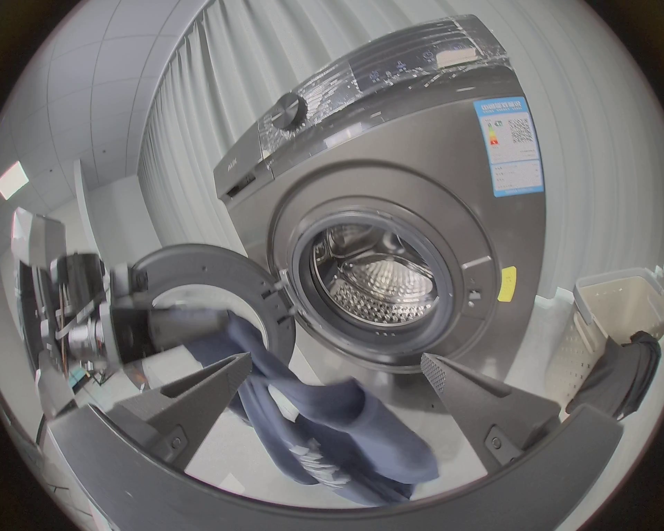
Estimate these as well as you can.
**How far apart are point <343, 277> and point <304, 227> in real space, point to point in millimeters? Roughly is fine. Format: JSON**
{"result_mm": 371}

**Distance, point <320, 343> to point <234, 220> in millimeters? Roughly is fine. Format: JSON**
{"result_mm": 403}

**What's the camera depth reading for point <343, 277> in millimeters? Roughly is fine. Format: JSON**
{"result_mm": 664}

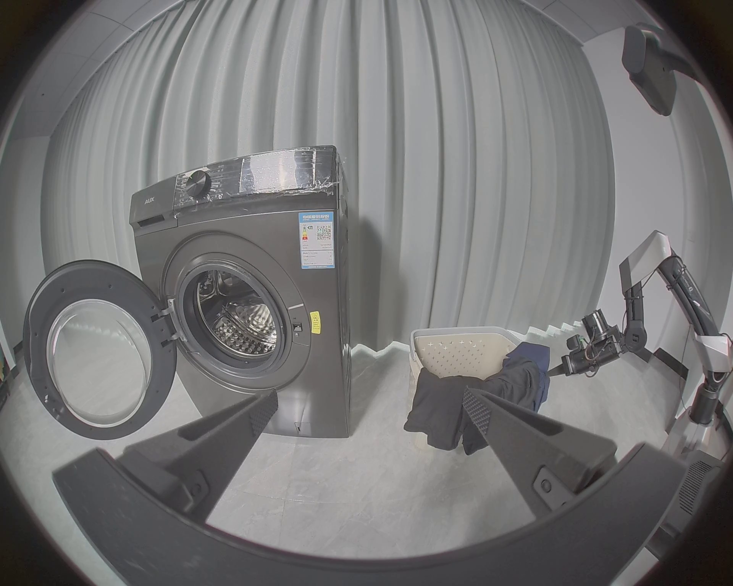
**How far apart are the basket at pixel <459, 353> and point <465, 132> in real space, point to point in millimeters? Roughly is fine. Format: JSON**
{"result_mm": 1008}

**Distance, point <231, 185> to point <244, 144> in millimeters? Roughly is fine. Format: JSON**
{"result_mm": 682}

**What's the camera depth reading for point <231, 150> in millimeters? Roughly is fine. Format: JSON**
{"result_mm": 722}

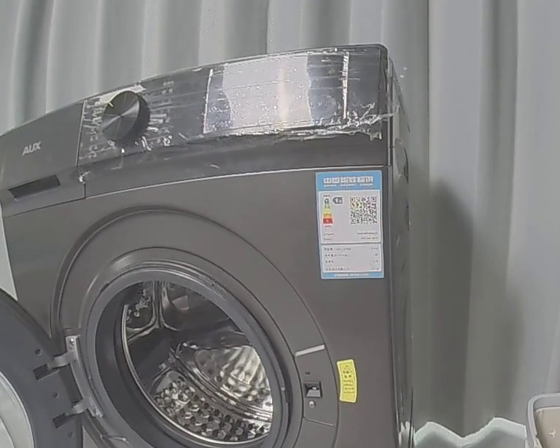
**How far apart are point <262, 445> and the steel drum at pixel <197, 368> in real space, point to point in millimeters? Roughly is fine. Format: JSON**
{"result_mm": 409}

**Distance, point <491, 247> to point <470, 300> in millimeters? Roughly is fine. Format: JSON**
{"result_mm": 145}

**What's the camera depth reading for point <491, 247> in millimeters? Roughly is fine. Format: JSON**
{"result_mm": 829}

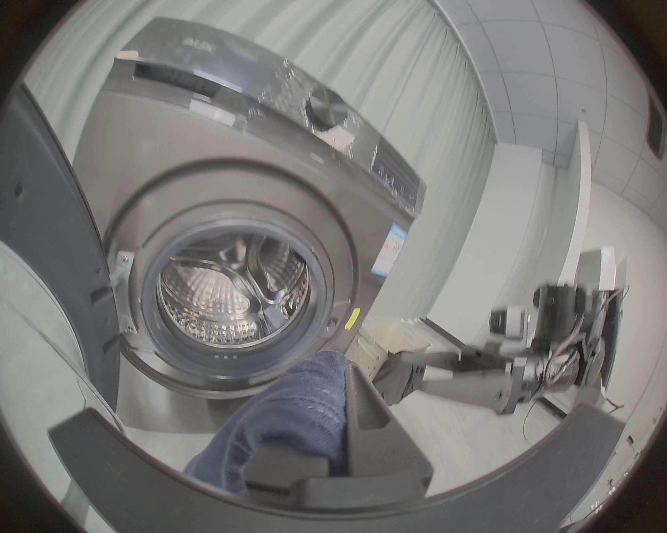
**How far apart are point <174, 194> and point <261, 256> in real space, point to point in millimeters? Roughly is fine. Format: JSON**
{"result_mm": 383}

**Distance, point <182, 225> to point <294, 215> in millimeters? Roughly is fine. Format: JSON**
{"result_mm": 153}

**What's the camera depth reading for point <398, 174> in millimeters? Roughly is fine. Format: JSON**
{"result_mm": 314}

